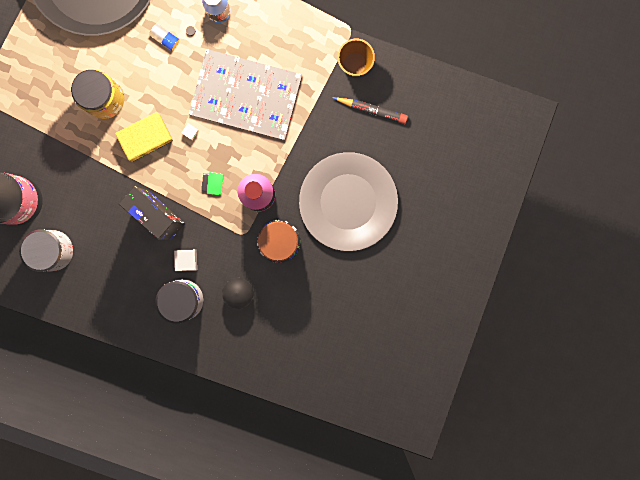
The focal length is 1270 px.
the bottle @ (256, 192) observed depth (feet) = 7
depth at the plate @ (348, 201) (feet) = 8
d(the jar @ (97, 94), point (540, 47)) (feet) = 4
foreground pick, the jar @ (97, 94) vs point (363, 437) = jar @ (97, 94)
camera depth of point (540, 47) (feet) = 10
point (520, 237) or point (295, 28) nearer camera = point (295, 28)
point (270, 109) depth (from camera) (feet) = 8
